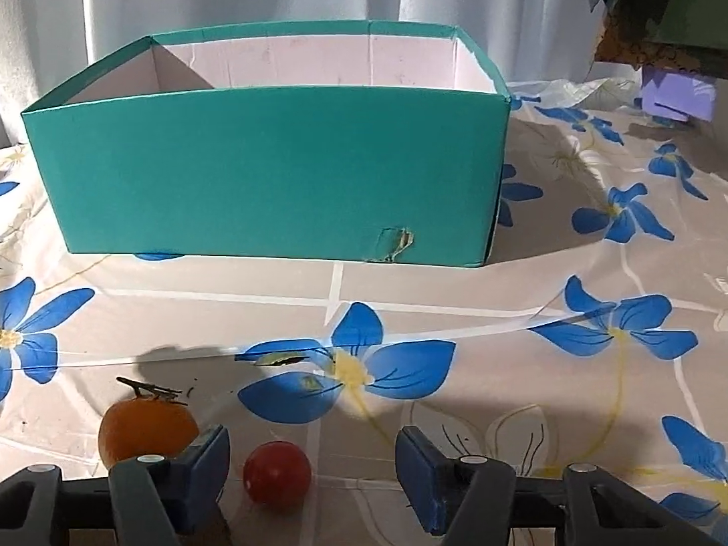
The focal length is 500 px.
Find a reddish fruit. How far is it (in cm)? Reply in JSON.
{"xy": [275, 469], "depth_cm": 17.9}
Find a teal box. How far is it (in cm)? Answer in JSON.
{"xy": [312, 140], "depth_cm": 24.6}
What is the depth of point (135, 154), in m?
0.26
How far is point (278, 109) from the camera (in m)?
0.23
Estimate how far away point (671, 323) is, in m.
0.24
